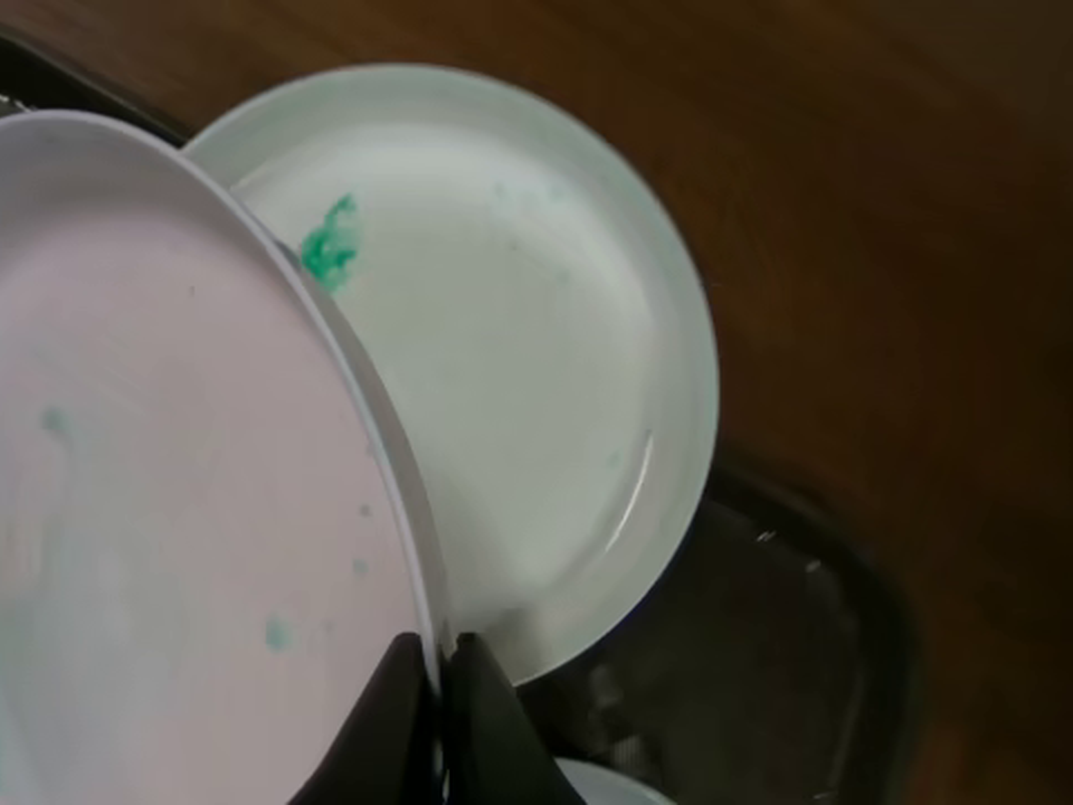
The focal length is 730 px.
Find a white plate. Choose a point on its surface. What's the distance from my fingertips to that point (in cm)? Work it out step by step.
Where the fingertips would meet: pixel (436, 666), depth ≈ 9.5 cm
White plate: pixel (481, 233), depth ≈ 23.3 cm
Ahead = object depth − fingertip depth = 23.3 − 9.5 = 13.8 cm
Right of the fingertips ≈ 1.4 cm
Down from the fingertips ≈ -8.8 cm
Total distance = √(ahead² + right² + down²) = √(13.8² + 1.4² + (-8.8)²) = 16.4 cm
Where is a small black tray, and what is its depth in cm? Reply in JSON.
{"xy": [736, 701], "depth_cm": 25.0}
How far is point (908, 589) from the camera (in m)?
0.28
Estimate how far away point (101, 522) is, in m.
0.12
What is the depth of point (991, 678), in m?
0.28
